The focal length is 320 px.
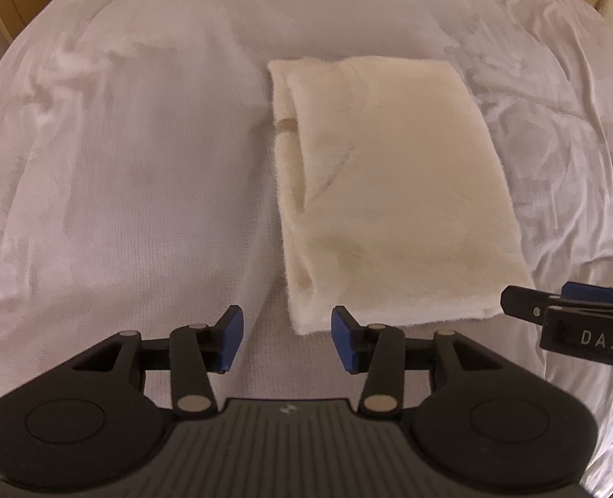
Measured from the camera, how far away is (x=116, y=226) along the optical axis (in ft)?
0.77

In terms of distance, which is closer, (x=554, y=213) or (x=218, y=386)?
(x=218, y=386)

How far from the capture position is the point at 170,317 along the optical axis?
0.723ft

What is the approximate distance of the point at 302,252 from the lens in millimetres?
235

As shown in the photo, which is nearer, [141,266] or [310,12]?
[141,266]

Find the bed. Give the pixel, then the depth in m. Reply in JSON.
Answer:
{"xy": [125, 176], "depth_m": 0.248}

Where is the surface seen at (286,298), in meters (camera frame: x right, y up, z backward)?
(-0.015, -0.036, -0.232)

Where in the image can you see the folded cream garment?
(385, 185)

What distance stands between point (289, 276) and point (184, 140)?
15.7 cm

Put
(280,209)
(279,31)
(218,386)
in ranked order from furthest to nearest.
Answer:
(279,31) → (280,209) → (218,386)

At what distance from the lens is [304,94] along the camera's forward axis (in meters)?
0.30

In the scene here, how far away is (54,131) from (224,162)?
214 mm

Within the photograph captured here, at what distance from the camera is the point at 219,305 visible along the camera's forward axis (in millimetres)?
228

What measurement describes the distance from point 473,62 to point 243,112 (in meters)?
0.35

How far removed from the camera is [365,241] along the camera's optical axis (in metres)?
0.24

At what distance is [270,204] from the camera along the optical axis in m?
0.26

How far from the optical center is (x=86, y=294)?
0.22 metres

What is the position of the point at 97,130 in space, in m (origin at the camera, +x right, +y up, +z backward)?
(-0.212, 0.120, -0.258)

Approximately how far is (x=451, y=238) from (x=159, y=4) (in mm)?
469
